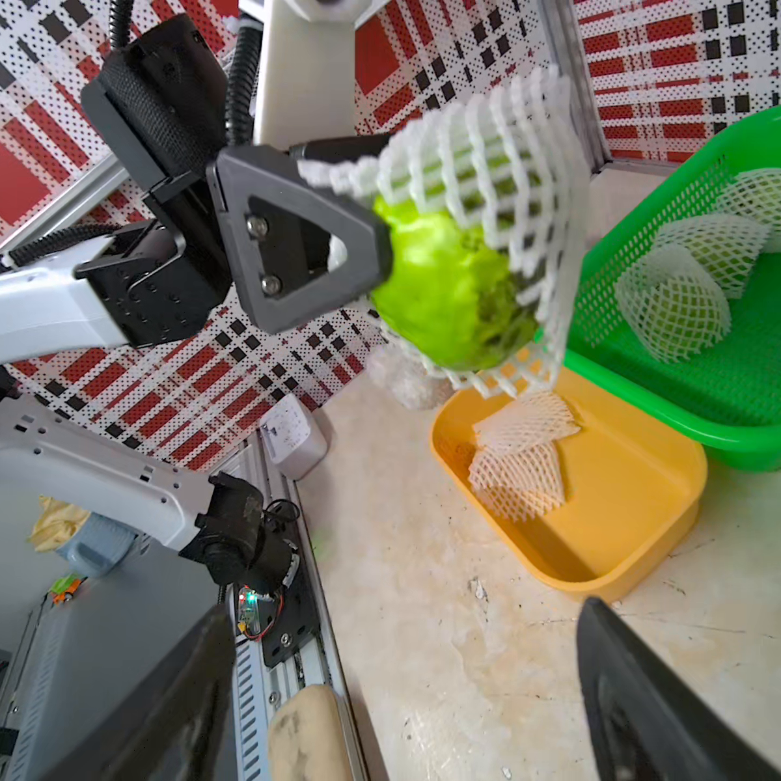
- Would the custard apple remain out ahead of the end effector after it moves 4.4 centimetres forward? (Y/N)
- Y
- Does the custard apple appear on the left or right relative to the tool tip?
- right
